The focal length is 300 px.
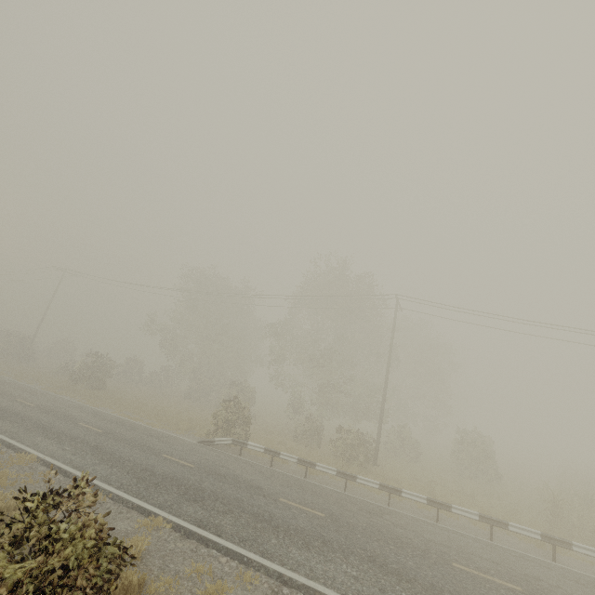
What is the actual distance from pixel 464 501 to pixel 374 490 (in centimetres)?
514

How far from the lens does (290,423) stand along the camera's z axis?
31406 mm

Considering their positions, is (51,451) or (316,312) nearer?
(51,451)

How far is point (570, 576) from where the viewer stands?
9.96 meters

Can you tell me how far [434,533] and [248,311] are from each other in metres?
33.0

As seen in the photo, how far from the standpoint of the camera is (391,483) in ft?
51.4

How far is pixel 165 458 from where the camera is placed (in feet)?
42.8

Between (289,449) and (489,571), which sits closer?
(489,571)

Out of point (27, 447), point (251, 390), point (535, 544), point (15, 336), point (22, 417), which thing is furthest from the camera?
point (15, 336)

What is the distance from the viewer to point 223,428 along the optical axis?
18.5 meters

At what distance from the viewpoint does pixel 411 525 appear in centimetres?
1141

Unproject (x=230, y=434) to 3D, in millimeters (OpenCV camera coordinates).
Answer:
(-4078, 8297, 18000)

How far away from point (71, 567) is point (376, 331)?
30.0m

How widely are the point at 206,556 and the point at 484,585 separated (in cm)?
770

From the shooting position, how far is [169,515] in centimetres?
880

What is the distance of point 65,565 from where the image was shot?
421 centimetres

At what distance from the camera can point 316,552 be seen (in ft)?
27.2

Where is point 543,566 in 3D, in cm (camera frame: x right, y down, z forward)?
(852, 933, 1031)

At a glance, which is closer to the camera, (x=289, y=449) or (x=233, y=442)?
(x=233, y=442)

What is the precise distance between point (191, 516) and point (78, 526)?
5616mm

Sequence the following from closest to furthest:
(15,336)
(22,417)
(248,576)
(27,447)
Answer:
1. (248,576)
2. (27,447)
3. (22,417)
4. (15,336)
